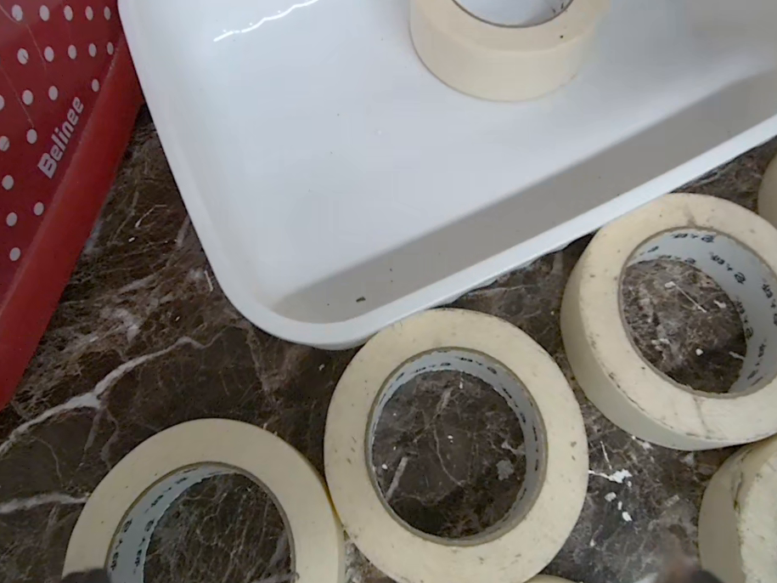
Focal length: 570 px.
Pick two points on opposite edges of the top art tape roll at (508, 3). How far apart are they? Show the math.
Actual size ≈ 11.3 cm
Opposite edges: (411, 3), (608, 3)
Size in the image = 608 − 411 = 197 px
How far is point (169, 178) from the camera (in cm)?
34.3
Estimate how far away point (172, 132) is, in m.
0.267
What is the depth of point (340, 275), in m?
0.317
